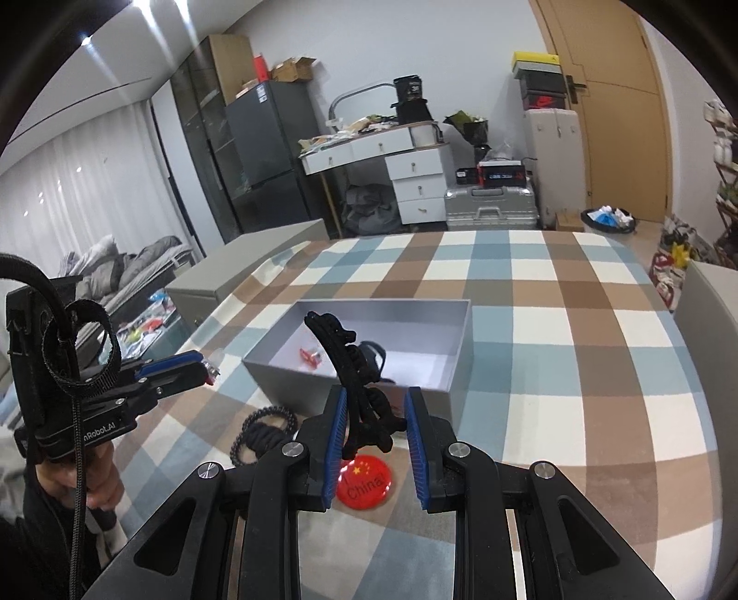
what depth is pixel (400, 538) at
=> roughly 14.0 cm
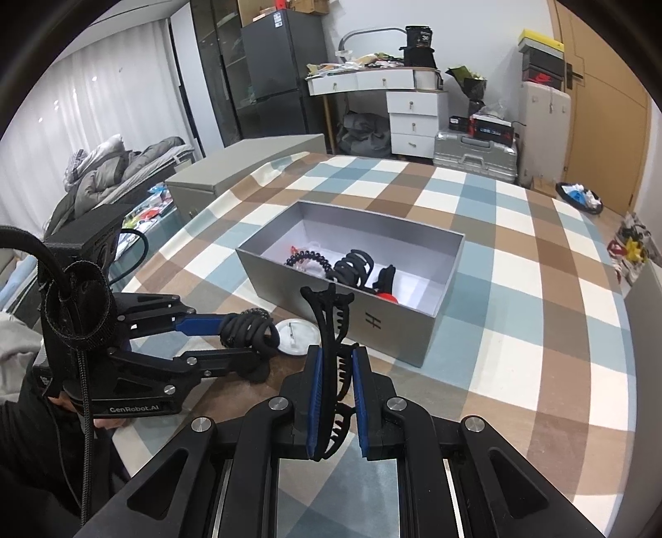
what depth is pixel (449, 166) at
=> roughly 119.0 cm
